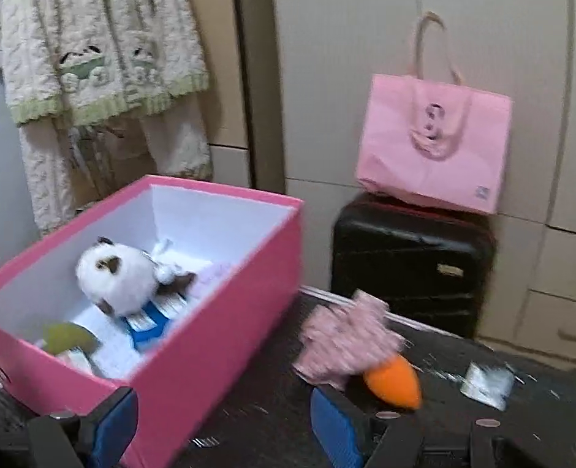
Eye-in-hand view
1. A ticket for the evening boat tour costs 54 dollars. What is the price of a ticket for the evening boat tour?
A ticket for the evening boat tour costs 54 dollars.
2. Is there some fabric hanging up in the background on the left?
Yes, there is patterned fabric with a green trim hanging there.
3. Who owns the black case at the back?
I can't tell from the photo who owns it.
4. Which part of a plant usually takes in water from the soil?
The roots.
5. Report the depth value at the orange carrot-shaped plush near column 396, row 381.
359 millimeters
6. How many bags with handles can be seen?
Just one.
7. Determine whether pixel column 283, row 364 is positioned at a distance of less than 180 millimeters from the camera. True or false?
false
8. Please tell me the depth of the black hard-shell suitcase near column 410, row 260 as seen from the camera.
954 millimeters
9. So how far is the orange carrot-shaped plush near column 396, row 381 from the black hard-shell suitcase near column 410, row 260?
623 millimeters
